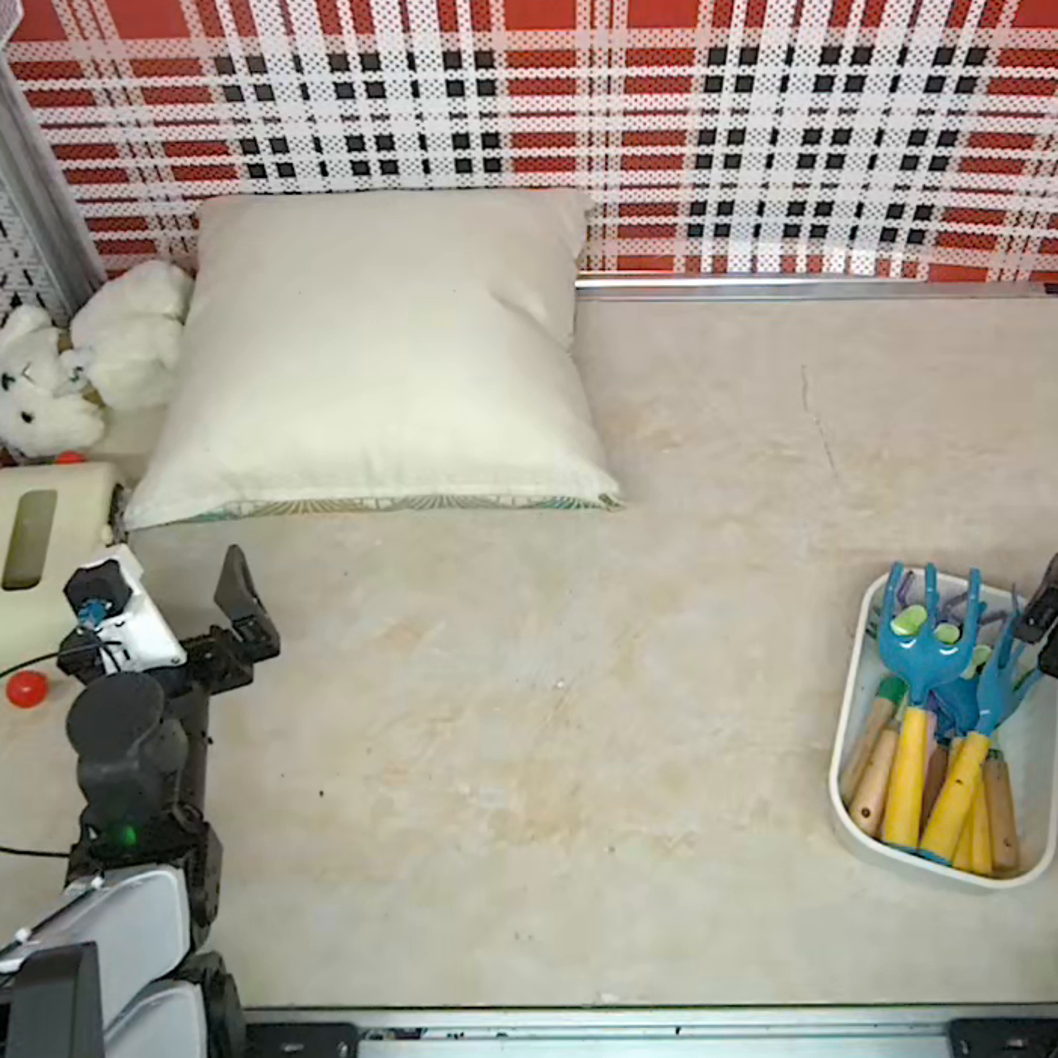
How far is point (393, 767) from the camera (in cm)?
90.1
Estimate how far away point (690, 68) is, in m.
1.080
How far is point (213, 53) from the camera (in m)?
1.059
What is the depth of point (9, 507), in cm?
94.0
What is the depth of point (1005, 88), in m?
1.098
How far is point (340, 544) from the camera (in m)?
1.033
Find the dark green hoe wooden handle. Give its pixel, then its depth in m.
(1007, 855), 0.832 m
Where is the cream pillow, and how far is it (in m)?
(334, 355), 1.025 m
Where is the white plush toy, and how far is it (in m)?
(56, 387), 1.050 m
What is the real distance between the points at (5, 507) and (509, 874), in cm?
52.1
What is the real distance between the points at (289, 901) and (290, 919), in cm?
1.5
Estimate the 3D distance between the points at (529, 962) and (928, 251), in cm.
85.9
